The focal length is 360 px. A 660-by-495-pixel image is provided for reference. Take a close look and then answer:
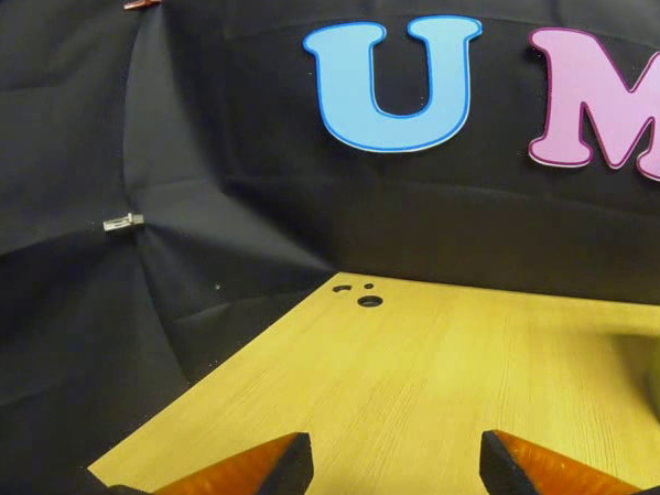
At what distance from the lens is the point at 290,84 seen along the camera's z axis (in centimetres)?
66.7

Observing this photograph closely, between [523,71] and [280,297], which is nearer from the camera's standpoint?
[523,71]

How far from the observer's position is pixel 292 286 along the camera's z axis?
86.9cm

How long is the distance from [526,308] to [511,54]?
1.847ft

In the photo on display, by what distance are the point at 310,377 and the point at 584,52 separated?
2.559 feet

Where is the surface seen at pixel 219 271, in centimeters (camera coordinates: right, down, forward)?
(-27.4, 6.3, 84.0)

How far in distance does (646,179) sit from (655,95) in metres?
0.190

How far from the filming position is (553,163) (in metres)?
0.518

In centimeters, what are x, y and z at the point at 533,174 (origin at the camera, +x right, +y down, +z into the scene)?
(35.9, -15.9, 54.6)

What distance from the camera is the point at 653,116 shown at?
1.257ft

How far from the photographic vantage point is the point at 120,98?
0.608m

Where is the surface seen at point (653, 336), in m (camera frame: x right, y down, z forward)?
(0.613, 0.180, 0.439)

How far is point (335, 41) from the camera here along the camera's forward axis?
59.1cm

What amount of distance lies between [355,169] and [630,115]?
1.811 ft

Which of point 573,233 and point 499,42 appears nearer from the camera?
point 499,42

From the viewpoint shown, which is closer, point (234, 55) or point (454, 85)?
point (454, 85)

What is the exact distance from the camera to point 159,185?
29.13 inches

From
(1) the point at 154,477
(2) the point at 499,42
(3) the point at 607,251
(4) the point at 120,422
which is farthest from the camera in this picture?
(4) the point at 120,422

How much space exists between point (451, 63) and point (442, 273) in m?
0.490

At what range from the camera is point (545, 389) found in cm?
38.8

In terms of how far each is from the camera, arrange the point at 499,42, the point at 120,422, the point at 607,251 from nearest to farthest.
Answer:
the point at 499,42
the point at 607,251
the point at 120,422

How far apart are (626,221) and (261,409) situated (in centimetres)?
72.1

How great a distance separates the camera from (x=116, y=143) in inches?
24.81
